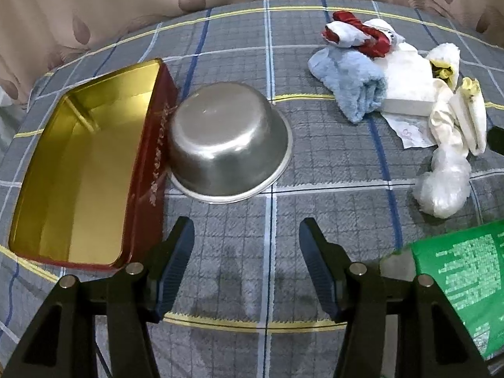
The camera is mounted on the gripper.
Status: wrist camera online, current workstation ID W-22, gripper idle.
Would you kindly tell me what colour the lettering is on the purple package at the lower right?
The package at the lower right is actually green, and its lettering is white.

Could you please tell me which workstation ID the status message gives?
The workstation ID given is W-22.

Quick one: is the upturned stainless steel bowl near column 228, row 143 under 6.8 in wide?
yes

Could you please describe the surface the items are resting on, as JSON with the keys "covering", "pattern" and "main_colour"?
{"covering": "cloth", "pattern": "plaid", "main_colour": "grey-blue"}

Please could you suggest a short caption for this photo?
Robot grippers over assorted household items

